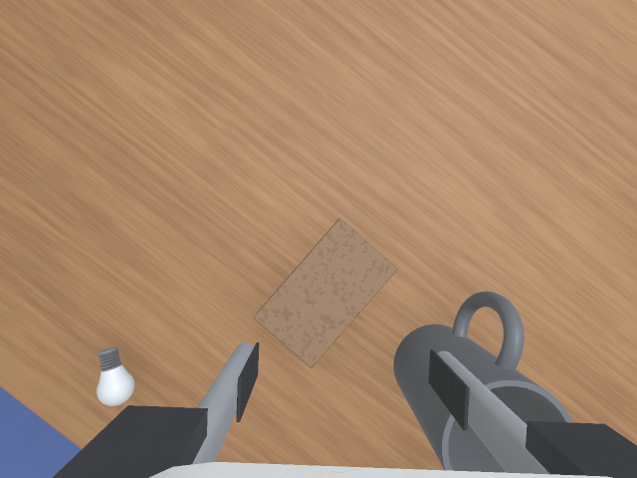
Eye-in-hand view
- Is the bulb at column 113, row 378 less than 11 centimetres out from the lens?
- no
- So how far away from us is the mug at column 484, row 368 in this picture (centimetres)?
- Its depth is about 18.5 centimetres.
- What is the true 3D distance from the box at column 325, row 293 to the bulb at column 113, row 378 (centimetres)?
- About 16.8 centimetres apart.
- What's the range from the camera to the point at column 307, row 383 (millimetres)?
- Somewhere near 278 millimetres.
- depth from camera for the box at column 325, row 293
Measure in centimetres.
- Somewhere near 25.4 centimetres.
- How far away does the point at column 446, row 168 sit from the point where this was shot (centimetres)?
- Around 27.7 centimetres.
